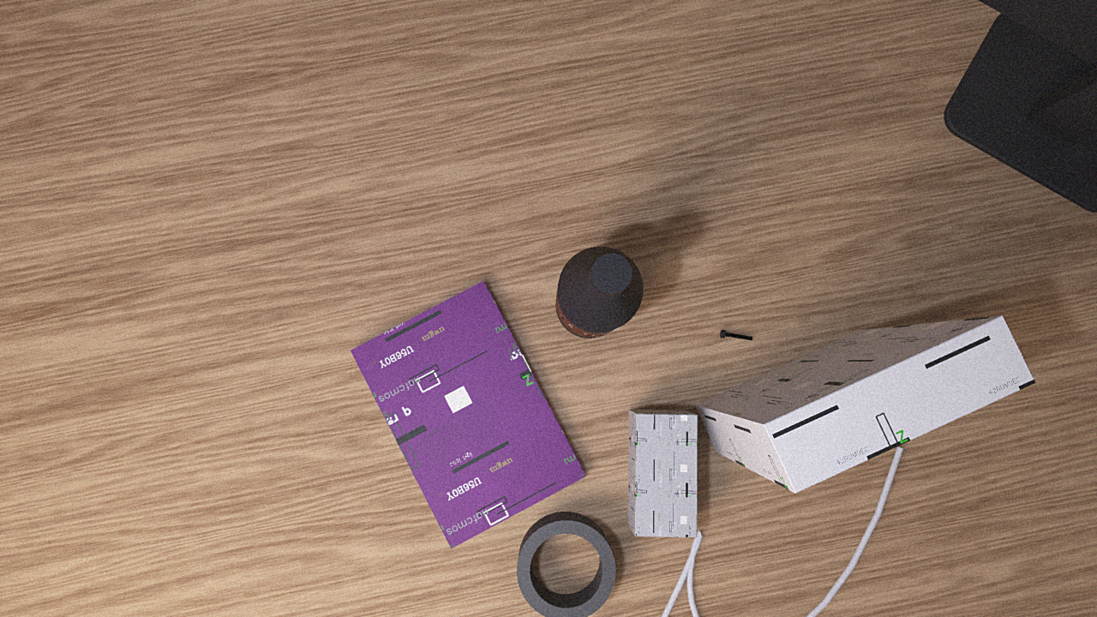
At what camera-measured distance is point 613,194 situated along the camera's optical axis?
0.865 metres

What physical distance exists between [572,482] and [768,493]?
8.66 inches

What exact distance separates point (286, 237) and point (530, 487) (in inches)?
15.47

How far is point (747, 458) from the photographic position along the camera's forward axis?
0.693 meters

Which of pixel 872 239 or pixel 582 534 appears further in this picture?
pixel 872 239

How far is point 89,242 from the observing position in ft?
2.822

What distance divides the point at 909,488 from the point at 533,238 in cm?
50.4

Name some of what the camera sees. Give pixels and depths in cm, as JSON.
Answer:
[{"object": "box", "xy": [863, 398], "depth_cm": 58.0}]

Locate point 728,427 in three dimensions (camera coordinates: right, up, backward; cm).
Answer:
(17.0, -11.2, -71.4)

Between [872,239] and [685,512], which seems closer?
[685,512]

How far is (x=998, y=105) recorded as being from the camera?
0.863 metres

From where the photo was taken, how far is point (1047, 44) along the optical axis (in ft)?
2.850

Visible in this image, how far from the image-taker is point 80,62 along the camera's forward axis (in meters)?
0.875

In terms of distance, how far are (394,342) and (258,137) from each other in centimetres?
28.7

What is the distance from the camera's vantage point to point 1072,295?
85.8 centimetres

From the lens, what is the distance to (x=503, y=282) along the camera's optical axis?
858 mm

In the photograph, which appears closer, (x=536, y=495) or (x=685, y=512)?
(x=685, y=512)

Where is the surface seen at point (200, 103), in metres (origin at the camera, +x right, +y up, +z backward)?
(-0.402, 0.237, -0.872)
